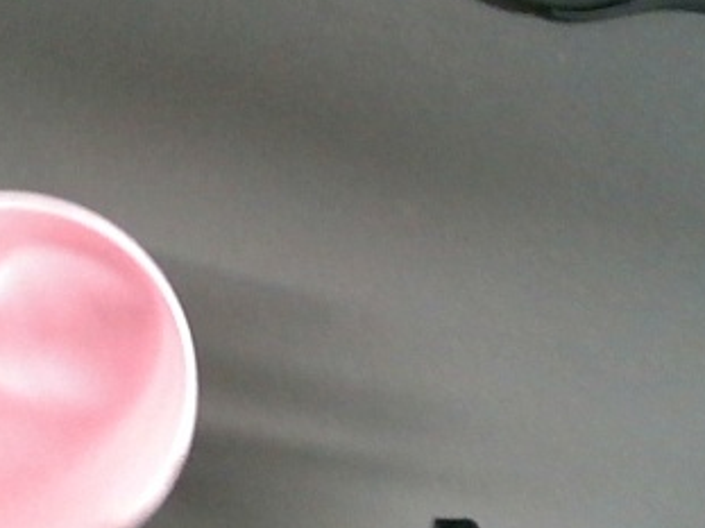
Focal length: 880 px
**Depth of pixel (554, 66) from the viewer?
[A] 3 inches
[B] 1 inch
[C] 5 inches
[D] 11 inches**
D

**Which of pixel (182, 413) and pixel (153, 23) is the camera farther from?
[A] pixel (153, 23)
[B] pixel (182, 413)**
A

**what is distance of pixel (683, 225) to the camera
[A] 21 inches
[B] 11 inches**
B

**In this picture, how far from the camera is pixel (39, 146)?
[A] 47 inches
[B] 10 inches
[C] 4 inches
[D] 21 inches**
B

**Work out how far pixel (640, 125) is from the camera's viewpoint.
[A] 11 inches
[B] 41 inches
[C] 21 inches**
A

